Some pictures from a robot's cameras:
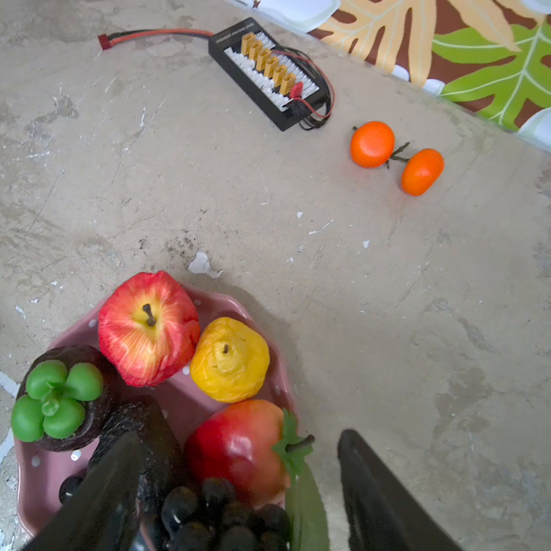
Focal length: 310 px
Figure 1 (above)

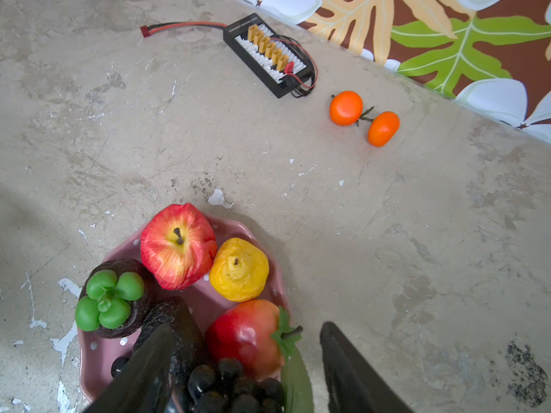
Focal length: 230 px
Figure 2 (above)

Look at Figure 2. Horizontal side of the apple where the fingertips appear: right
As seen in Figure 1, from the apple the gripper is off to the right.
